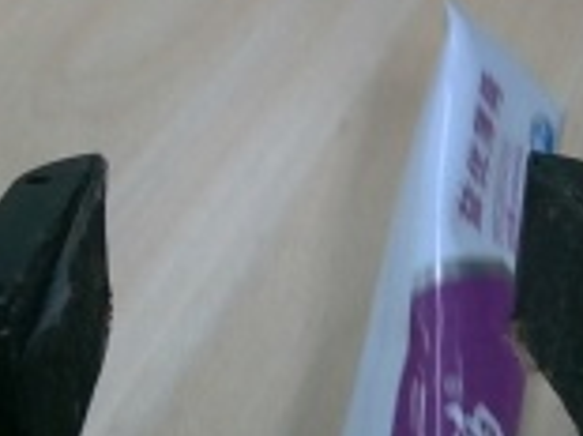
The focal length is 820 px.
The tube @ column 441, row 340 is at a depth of 14.8 centimetres.
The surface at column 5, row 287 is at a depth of 7.1 centimetres.
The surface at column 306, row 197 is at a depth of 19.7 centimetres.
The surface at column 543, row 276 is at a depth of 9.8 centimetres.
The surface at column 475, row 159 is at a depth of 17.0 centimetres.
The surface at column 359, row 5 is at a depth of 22.8 centimetres.
